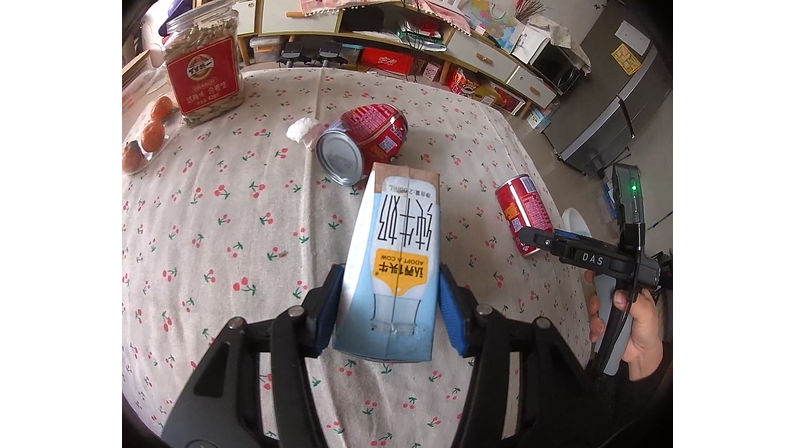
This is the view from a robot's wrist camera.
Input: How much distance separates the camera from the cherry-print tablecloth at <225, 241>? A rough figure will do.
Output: 0.13m
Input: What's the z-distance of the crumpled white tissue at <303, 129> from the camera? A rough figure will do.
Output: 0.17m
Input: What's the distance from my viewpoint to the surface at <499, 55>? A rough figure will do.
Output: 0.80m
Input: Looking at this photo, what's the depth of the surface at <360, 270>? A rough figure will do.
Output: 0.10m
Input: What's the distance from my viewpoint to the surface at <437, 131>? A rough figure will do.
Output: 0.26m
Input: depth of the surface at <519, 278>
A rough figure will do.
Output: 0.20m
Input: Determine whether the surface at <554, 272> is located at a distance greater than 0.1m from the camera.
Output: Yes
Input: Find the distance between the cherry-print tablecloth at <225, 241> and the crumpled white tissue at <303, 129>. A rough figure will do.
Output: 0.12m
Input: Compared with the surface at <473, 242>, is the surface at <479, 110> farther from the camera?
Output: Yes
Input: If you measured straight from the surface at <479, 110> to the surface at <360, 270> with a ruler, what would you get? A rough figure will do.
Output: 0.38m
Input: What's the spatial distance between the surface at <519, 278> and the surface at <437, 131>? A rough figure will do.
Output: 0.21m
